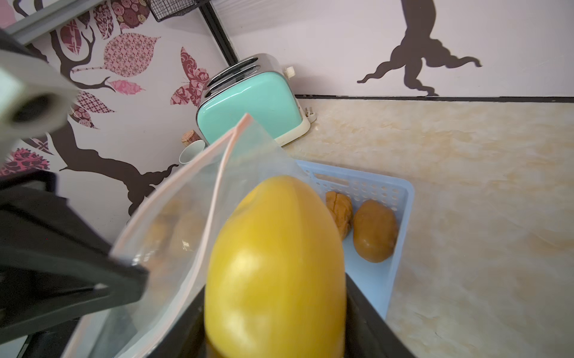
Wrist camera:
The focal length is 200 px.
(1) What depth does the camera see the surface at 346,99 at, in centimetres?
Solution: About 58.8 centimetres.
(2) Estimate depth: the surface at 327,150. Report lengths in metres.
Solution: About 0.498 metres.
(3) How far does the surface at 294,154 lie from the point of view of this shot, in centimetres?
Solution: About 53.1 centimetres.
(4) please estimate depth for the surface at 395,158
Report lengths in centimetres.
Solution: About 41.2 centimetres.
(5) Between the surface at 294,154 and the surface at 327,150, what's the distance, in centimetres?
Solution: About 8.6 centimetres.
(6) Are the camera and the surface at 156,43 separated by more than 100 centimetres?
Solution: No.
